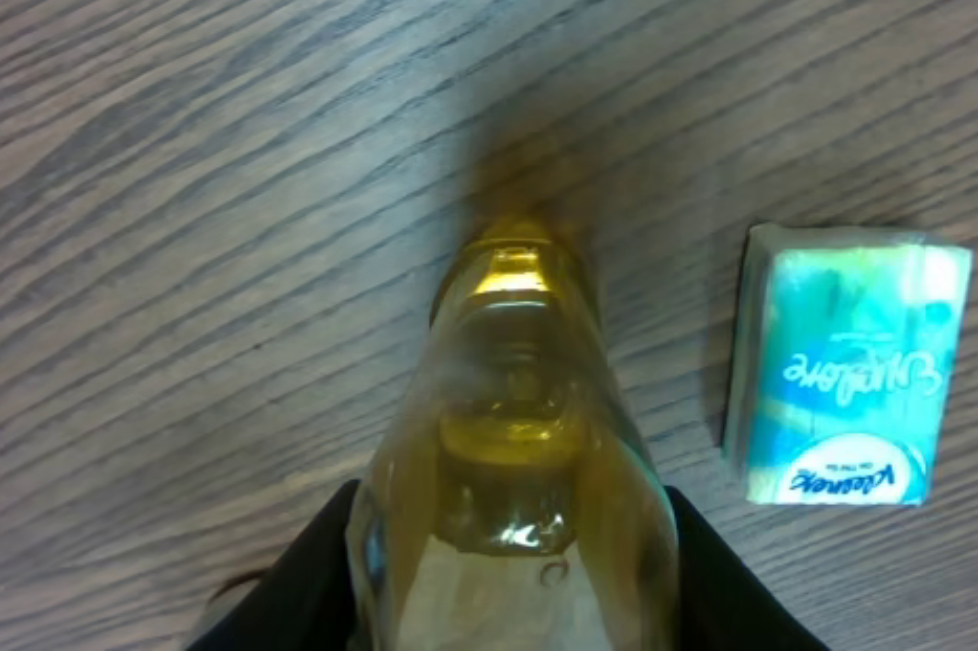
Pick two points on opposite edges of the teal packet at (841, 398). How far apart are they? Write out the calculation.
Actual size ≈ 7.4 cm
Edges: (830, 503), (861, 229)
Apparent size = sqrt((861 - 830)^2 + (503 - 229)^2) = 276 px
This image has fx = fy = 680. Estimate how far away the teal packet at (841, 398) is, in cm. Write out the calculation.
Distance = focal length * actual size / apparent size = 680 * 7.4 / 276 = 18.2 cm
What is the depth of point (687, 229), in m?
0.190
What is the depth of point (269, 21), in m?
0.174
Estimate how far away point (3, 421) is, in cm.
20.8
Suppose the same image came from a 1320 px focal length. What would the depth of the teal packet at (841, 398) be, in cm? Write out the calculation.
Distance = focal length * actual size / apparent size = 1320 * 7.4 / 276 = 35.4 cm
